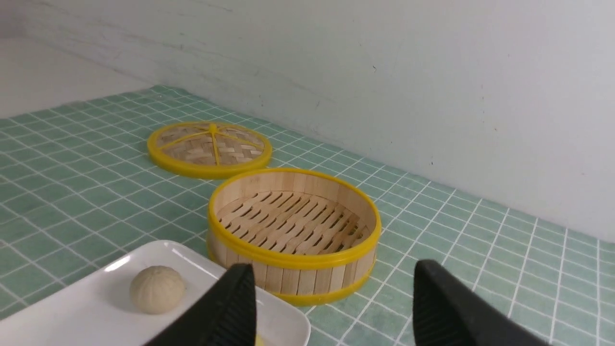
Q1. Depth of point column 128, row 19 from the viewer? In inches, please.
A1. 45.7 in.

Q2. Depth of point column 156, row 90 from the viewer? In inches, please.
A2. 44.6 in.

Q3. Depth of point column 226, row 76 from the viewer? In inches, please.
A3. 41.4 in.

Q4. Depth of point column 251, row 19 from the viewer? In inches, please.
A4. 37.6 in.

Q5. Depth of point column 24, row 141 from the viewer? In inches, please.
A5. 30.5 in.

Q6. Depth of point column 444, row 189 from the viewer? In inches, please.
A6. 32.6 in.

